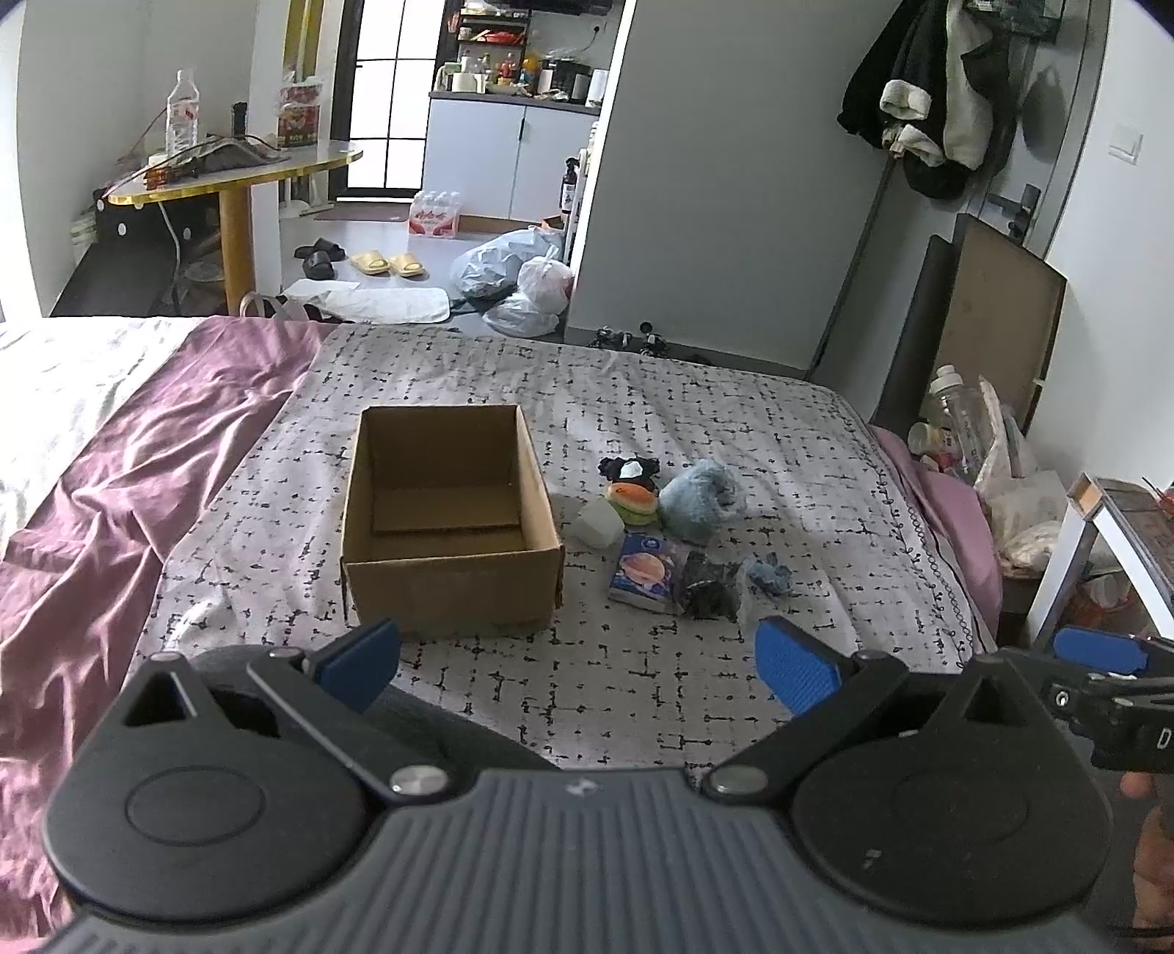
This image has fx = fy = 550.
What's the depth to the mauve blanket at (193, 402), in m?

It's about 0.574m away.

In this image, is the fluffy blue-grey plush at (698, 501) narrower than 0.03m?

No

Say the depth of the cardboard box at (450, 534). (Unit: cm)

47.9cm or so.

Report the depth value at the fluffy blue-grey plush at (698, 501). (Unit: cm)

49.7cm.

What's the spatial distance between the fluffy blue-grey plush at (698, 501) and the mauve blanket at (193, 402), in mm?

Somewhere around 629mm.

